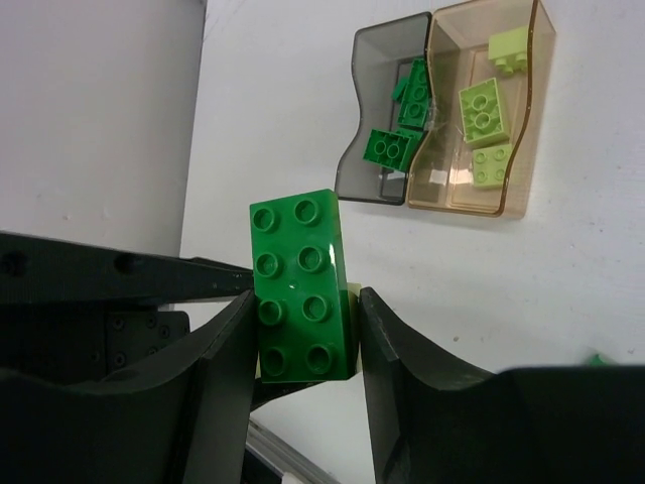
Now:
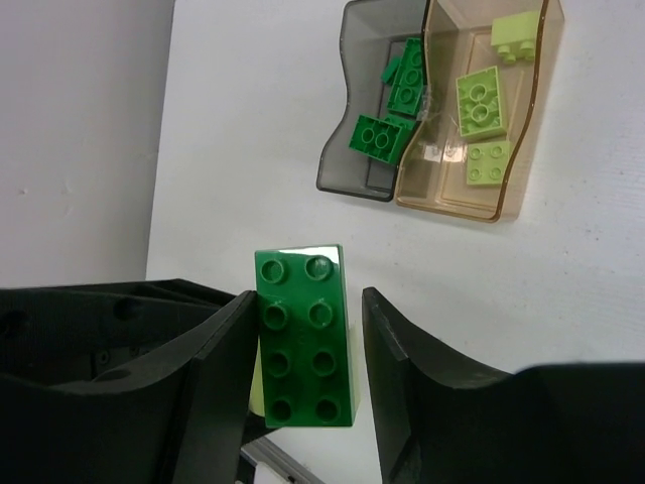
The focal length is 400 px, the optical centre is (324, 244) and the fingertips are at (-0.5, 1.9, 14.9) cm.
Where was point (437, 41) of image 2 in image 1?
[441, 61]
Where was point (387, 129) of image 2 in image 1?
[398, 140]
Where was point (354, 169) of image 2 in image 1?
[369, 180]
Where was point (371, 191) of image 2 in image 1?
[386, 198]
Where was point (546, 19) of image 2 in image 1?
[535, 32]
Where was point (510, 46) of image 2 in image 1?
[506, 59]
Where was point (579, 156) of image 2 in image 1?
[579, 155]
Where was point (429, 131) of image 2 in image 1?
[437, 141]
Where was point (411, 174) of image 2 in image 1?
[422, 180]
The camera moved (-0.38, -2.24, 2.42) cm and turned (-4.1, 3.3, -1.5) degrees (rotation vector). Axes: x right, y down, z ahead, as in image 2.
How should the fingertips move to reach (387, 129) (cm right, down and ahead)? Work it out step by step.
In image 1: (398, 140)
Lens distortion: small
Without the rotation = (398, 140) rotated by (4.1, -3.3, 1.5) degrees = (379, 112)
Parallax in y = 112 − 129 = -17 px
Pixels from centre = 112 − 244 = -132 px
Depth = (focal length × move down − pixels from centre × move ahead) ÷ parallax = (400 × (-2.24) − (-132) × 2.42) ÷ (-17) = (-896 − (-319.44)) ÷ (-17) = -576.56 ÷ (-17) = 33.9 cm
Right of the camera = (x − centre x) × depth ÷ focal length = (387 − 324) × 33.9 ÷ 400 = 5.3 cm
Down from the camera = (y − centre y) × depth ÷ focal length = (129 − 244) × 33.9 ÷ 400 = -9.7 cm
From the fingertips = (right, down, depth) − fingertips = (5.3, -9.7, 33.9) − (-0.5, 1.9, 14.9) = (5.8, -11.6, 19.0) cm
Between the fingers? no
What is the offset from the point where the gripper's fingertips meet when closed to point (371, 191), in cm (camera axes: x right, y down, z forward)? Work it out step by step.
In image 1: (386, 198)
Lens distortion: small
Without the rotation = (386, 198) rotated by (4.1, -3.3, 1.5) degrees = (365, 171)
Parallax in y = 171 − 191 = -20 px
Pixels from centre = 171 − 244 = -73 px
Depth = (focal length × move down − pixels from centre × move ahead) ÷ parallax = (400 × (-2.24) − (-73) × 2.42) ÷ (-20) = (-896 − (-176.66)) ÷ (-20) = -719.34 ÷ (-20) = 36.0 cm
Right of the camera = (x − centre x) × depth ÷ focal length = (371 − 324) × 36.0 ÷ 400 = 4.2 cm
Down from the camera = (y − centre y) × depth ÷ focal length = (191 − 244) × 36.0 ÷ 400 = -4.8 cm
From the fingertips = (right, down, depth) − fingertips = (4.2, -4.8, 36.0) − (-0.5, 1.9, 14.9) = (4.7, -6.7, 21.1) cm
Between the fingers? no
